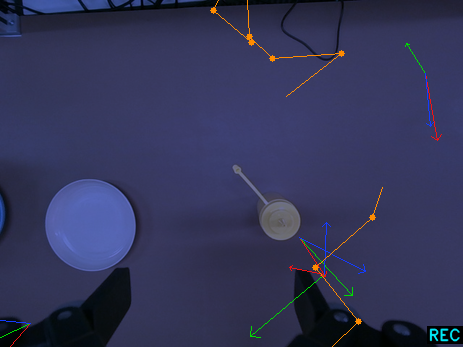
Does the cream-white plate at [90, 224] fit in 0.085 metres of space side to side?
No.
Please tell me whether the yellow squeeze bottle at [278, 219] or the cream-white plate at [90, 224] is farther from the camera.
The cream-white plate.
